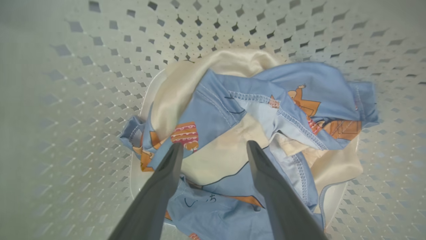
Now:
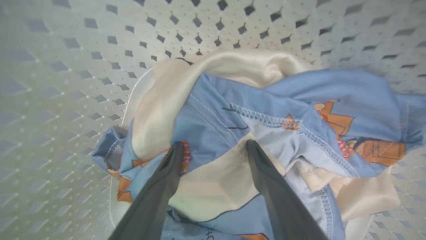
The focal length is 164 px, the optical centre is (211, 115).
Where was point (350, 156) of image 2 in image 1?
[318, 132]
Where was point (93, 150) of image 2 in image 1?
[120, 133]
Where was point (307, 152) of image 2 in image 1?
[283, 127]
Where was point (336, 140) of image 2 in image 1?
[307, 120]
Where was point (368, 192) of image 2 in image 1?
[336, 161]
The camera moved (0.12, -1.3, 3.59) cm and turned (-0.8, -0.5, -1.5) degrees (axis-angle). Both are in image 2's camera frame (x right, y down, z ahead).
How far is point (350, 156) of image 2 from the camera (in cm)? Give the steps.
Match in image 1: (318, 132)
Lens distortion: too large to triangulate
Estimated depth: about 11.1 cm
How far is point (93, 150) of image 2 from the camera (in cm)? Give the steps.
Match in image 1: (120, 133)
Lens distortion: small
With the camera's turn undone = (120, 133) rotated by (0.8, 0.5, 1.5) degrees = (122, 128)
Parallax in x = 122 - 93 = 29 px
Pixels from centre = 122 - 211 = -89 px
Depth = (focal length * move right - pixels from centre * move ahead) / parallax = (164 * 0.12 - (-89) * 3.59) / 29 = (19.68 - (-319.51)) / 29 = 339.19 / 29 = 11.7 cm
